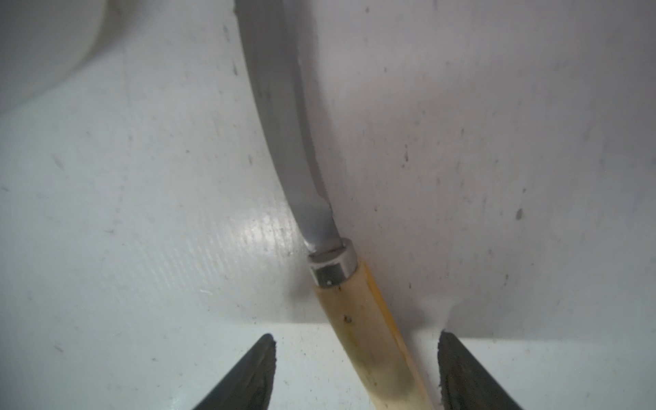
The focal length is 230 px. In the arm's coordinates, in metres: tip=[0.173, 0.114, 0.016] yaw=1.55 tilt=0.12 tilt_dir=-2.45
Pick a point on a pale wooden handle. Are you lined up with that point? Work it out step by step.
Pale wooden handle: at (358, 312)
Spot straight below the gripper: (344, 343)
Error right in the image ≈ 0.005 m
Error up in the image ≈ 0.025 m
Image right, in the arm's axes = (cos(yaw), sin(yaw)) = (cos(1.55), sin(1.55)) = (0.021, 1.000)
Image up, in the arm's axes = (-sin(yaw), cos(yaw)) = (-1.000, 0.021)
Move = error right · image right + error up · image up = 0.005 · (0.021, 1.000) + 0.025 · (-1.000, 0.021) = (-0.025, 0.006) m
New position = tip + move = (0.173, 0.114) + (-0.025, 0.006) = (0.148, 0.120) m
Distance to move = √((-0.025)² + 0.006²) = 0.026 m
Lined up (within 0.02 m)? 0.026 ≥ 0.02, so no
